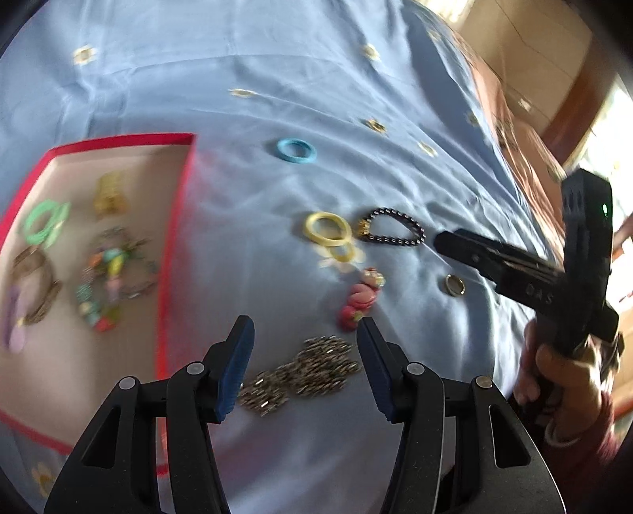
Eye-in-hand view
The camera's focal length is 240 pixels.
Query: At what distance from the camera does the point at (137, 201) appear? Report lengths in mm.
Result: Close to 178 mm.
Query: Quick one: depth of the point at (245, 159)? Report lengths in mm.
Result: 238 mm from the camera.
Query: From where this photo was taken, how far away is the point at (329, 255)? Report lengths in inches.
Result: Somewhere near 7.8 in.
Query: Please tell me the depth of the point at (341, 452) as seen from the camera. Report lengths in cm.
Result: I'd say 11.4 cm.
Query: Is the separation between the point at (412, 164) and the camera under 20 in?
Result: yes
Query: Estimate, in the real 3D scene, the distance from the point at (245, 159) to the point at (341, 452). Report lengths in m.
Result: approx 0.269 m
